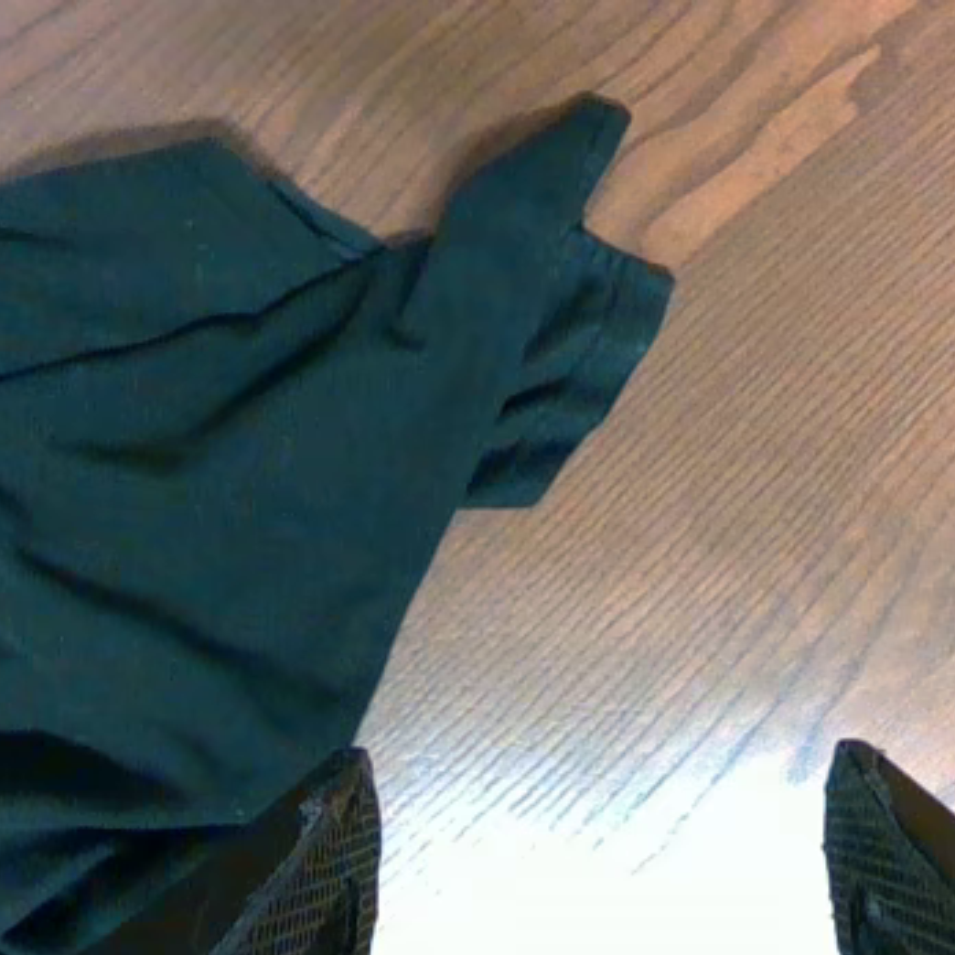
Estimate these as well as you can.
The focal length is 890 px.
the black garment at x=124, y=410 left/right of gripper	left
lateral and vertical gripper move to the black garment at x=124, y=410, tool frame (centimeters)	left: 16.8, then down: 3.3
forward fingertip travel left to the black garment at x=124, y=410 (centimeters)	22.3
